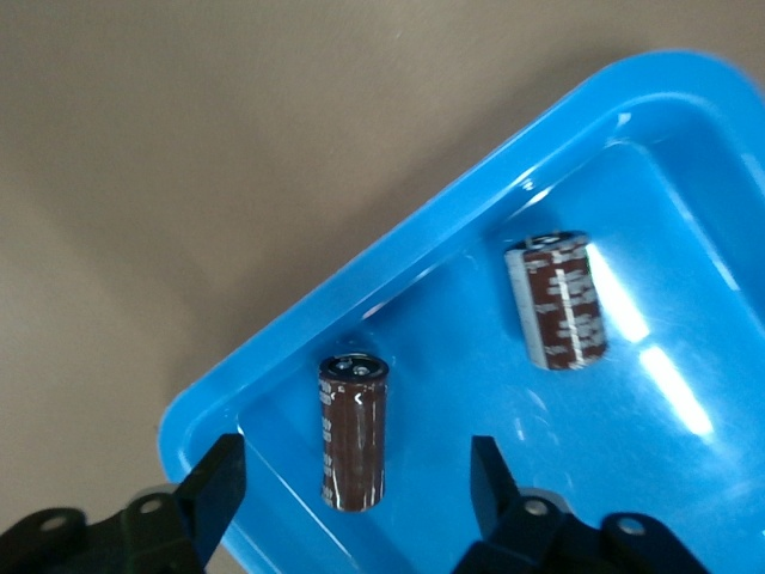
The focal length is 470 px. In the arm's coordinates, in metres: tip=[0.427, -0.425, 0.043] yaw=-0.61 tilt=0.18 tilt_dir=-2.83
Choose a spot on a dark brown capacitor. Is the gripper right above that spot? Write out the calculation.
Dark brown capacitor: pixel (352, 379)
Where the gripper would land: (366, 435)
Offset right in the picture ~ -0.005 m
Offset up in the picture ~ 0.023 m
Picture right, in the arm's axes = (cos(yaw), sin(yaw)) = (cos(-0.61), sin(-0.61)) = (0.820, -0.573)
Picture up, in the arm's axes = (-sin(yaw), cos(yaw)) = (0.573, 0.820)
Move = offset right * picture right + offset up * picture up = -0.005 * (0.820, -0.573) + 0.023 * (0.573, 0.820) = (0.009, 0.022) m
New position = tip + move = (0.427, -0.425) + (0.009, 0.022) = (0.436, -0.403) m
Length of the move = sqrt(0.009**2 + 0.022**2) = 0.024 m
Lined up (within 0.02 m)? 0.024 >= 0.02, so no
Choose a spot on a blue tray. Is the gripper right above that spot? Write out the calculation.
Blue tray: pixel (647, 160)
Where the gripper would land: (366, 435)
Offset right in the picture ~ 0.105 m
Offset up in the picture ~ 0.105 m
Picture right, in the arm's axes = (cos(yaw), sin(yaw)) = (cos(-0.61), sin(-0.61)) = (0.820, -0.573)
Picture up, in the arm's axes = (-sin(yaw), cos(yaw)) = (0.573, 0.820)
Move = offset right * picture right + offset up * picture up = 0.105 * (0.820, -0.573) + 0.105 * (0.573, 0.820) = (0.146, 0.026) m
New position = tip + move = (0.427, -0.425) + (0.146, 0.026) = (0.573, -0.399) m
Length of the move = sqrt(0.146**2 + 0.026**2) = 0.148 m
Lined up (within 0.02 m)? 0.148 >= 0.02, so no
